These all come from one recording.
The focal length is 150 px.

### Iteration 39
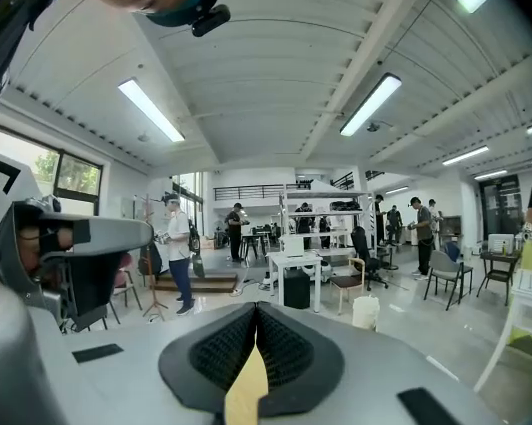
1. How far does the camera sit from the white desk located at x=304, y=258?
1.88m
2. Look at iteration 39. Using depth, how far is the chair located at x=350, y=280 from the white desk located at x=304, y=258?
0.73m
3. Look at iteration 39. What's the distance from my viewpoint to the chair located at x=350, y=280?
1.79m

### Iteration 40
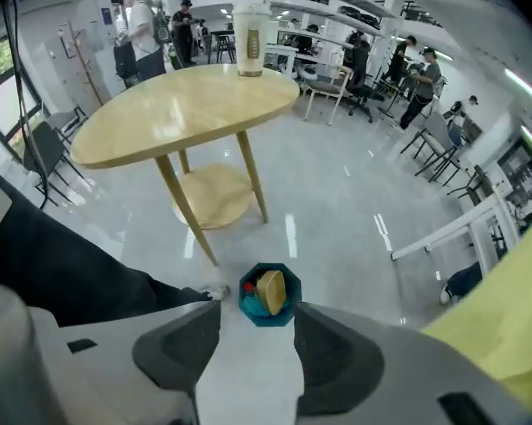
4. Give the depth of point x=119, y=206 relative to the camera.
0.89m
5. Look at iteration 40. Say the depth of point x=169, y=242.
0.79m
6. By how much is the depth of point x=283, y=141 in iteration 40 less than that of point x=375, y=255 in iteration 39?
1.28m
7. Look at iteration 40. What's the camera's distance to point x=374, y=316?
0.66m
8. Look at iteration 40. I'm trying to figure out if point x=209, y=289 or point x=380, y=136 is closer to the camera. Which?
point x=209, y=289
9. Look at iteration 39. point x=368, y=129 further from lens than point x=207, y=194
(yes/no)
no
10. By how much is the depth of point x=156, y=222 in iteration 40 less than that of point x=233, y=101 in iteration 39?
0.95m
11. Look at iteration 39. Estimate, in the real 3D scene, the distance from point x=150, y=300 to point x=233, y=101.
3.36m
